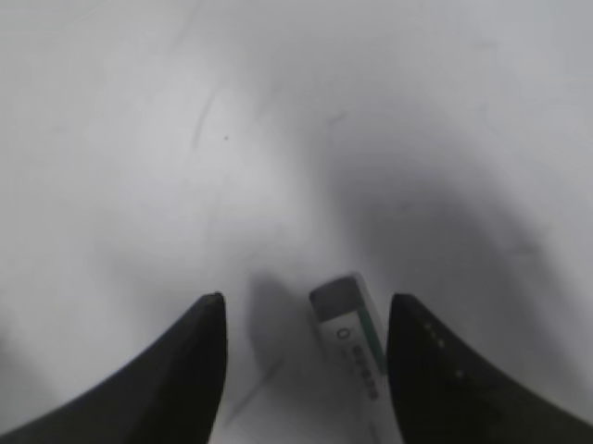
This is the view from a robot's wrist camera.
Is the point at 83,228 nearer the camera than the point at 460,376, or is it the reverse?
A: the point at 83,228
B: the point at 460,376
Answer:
B: the point at 460,376
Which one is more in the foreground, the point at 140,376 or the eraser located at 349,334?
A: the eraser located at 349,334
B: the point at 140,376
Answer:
B: the point at 140,376
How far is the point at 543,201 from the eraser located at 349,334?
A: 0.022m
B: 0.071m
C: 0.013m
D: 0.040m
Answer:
B: 0.071m
